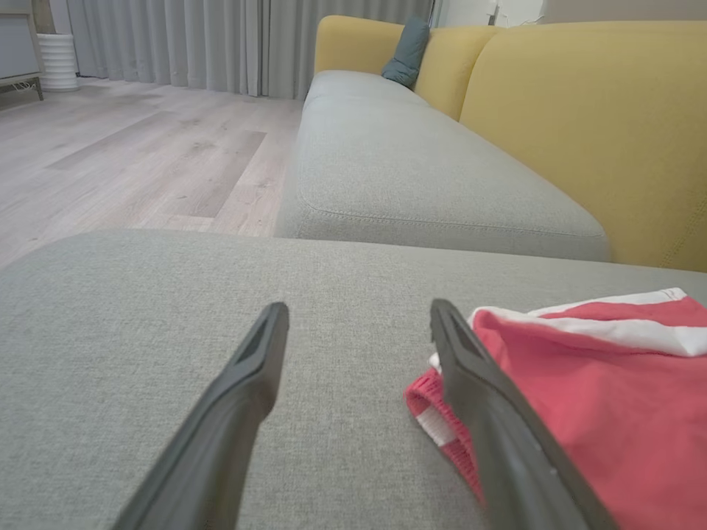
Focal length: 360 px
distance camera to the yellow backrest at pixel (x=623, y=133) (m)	0.65
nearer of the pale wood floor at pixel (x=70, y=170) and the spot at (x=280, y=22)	pale wood floor at pixel (x=70, y=170)
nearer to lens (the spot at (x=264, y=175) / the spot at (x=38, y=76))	spot at (x=264, y=175)
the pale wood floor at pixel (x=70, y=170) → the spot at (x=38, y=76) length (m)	1.52
